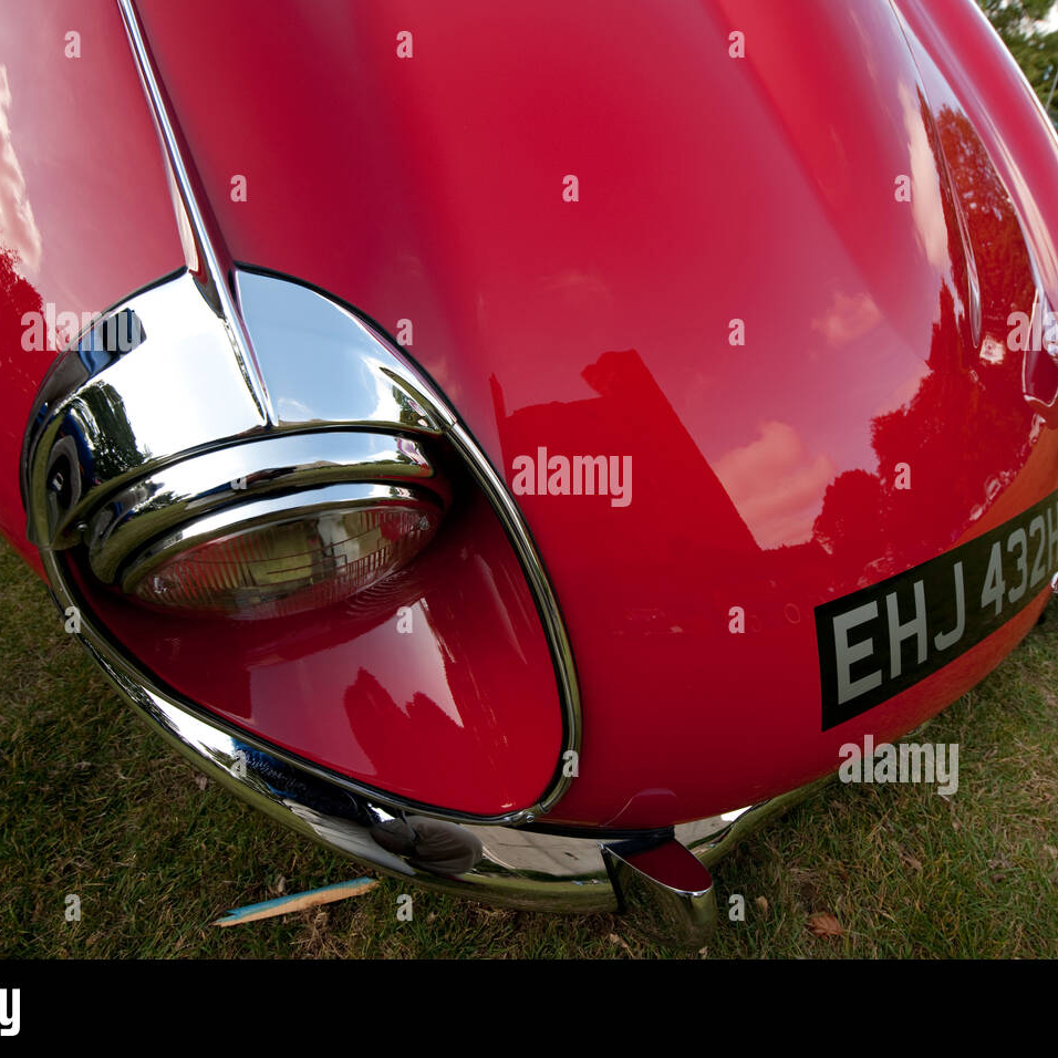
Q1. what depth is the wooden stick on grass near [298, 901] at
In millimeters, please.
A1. 865mm.

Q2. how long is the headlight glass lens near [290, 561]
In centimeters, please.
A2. 17.0cm.

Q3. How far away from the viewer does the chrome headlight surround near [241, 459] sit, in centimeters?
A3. 44.3cm.

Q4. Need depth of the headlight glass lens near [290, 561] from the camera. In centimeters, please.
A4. 49.3cm.

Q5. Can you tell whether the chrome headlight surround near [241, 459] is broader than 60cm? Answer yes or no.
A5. No.

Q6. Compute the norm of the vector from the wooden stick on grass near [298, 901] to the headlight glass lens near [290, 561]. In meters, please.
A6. 0.515m.

